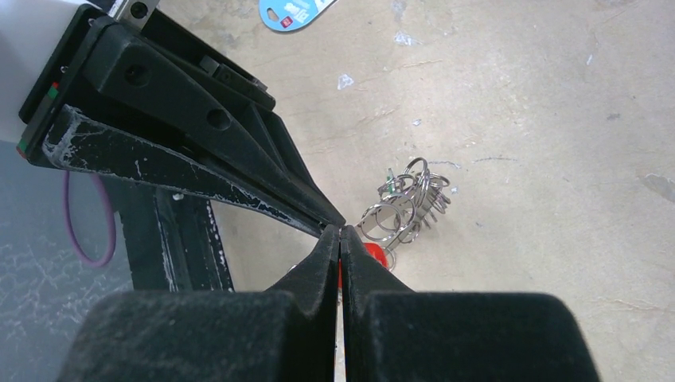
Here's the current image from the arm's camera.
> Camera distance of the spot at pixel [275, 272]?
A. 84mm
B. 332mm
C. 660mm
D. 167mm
B. 332mm
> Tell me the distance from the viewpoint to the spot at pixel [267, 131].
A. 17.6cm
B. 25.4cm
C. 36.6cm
A. 17.6cm
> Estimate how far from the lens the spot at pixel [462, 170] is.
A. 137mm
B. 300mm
B. 300mm
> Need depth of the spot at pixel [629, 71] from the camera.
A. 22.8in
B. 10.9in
B. 10.9in
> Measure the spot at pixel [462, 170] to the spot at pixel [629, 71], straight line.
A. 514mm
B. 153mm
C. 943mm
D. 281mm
B. 153mm
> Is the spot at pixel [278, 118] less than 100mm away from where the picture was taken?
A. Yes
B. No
B. No
